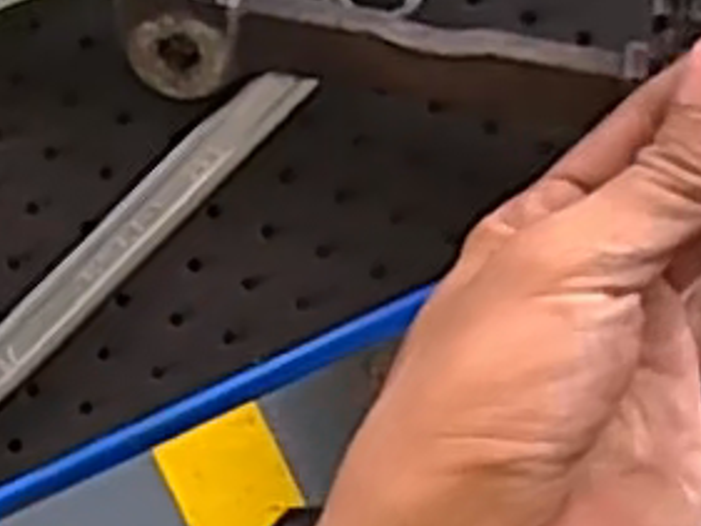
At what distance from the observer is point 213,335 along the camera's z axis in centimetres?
43.1

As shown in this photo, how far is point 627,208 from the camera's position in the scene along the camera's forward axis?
0.325 metres

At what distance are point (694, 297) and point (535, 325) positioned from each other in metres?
0.082

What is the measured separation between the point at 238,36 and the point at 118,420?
113mm

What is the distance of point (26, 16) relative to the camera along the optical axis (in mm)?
427

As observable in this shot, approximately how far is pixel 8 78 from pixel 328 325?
0.364ft

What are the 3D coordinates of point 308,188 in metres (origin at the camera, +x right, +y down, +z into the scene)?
(-0.012, -0.021, 0.429)

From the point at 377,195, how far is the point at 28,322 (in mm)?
102

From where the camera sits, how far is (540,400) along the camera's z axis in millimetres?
305

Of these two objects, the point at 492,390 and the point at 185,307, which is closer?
the point at 492,390

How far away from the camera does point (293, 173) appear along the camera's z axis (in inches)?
16.94

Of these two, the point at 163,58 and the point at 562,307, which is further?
the point at 163,58

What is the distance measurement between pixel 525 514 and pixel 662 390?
0.230 feet

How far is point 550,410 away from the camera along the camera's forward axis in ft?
1.004

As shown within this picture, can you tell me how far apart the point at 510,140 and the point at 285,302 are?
76 millimetres

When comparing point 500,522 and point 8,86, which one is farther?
point 8,86

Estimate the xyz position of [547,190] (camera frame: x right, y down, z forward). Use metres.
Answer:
(0.046, -0.017, 0.359)

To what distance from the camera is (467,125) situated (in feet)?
1.392

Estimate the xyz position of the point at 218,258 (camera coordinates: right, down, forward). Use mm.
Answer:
(-37, -1, 431)

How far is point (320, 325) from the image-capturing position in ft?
1.411

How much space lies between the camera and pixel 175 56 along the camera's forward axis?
0.407 metres
